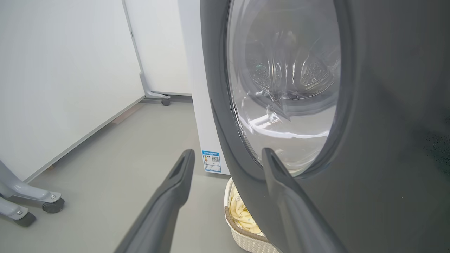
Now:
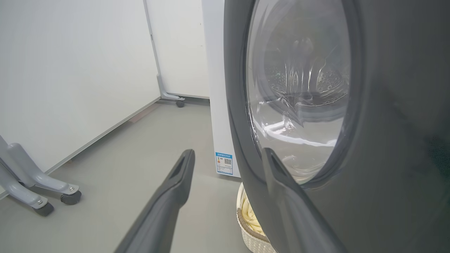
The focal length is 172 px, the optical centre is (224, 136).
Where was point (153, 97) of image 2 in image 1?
[137, 96]
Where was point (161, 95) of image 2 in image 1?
[146, 94]
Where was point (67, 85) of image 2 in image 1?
[42, 88]
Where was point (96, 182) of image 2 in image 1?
[79, 188]
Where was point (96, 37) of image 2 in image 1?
[71, 35]
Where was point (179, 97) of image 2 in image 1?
[164, 96]
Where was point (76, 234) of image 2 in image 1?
[60, 244]
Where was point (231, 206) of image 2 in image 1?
[220, 204]
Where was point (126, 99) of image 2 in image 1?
[107, 99]
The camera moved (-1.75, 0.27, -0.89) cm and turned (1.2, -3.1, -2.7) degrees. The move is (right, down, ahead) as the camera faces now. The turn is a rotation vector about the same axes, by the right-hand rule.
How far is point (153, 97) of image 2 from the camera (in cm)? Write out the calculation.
Match in image 1: (137, 96)
Lens distortion: small
With the camera's turn undone = (137, 96) rotated by (-1.2, 3.1, 2.7) degrees = (151, 97)
Parallax in x = 151 - 153 = -2 px, too small to triangulate
Depth ≈ 128.5 cm
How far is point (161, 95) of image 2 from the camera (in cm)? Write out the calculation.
Match in image 1: (146, 94)
Lens distortion: small
With the camera's turn undone = (146, 94) rotated by (-1.2, 3.1, 2.7) degrees = (159, 95)
Parallax in x = 159 - 161 = -2 px, too small to triangulate
Depth ≈ 136.9 cm
